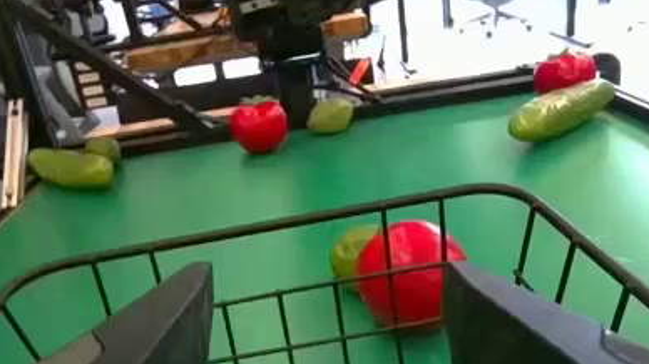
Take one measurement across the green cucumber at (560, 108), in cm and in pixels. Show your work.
Real size ~ 4.5 cm
Opposite edges: (552, 92), (571, 129)
Apparent size = sqrt((571 - 552)**2 + (129 - 92)**2) = 42 px
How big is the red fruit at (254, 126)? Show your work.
Real size ~ 6.7 cm
Opposite edges: (231, 126), (286, 126)
Apparent size = 286 - 231 = 55 px
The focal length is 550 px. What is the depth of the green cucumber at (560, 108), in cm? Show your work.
Depth = focal length * real size / apparent size = 550 * 4.5 / 42 = 58.9 cm
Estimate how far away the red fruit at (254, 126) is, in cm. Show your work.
Depth = focal length * real size / apparent size = 550 * 6.7 / 55 = 67.0 cm
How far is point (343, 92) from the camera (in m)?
0.748
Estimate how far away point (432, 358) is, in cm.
31.5
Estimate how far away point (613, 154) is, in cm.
51.8
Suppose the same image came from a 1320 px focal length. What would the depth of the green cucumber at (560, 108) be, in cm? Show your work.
Depth = focal length * real size / apparent size = 1320 * 4.5 / 42 = 141.4 cm
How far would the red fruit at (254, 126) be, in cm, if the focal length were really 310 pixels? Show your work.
Depth = focal length * real size / apparent size = 310 * 6.7 / 55 = 37.8 cm
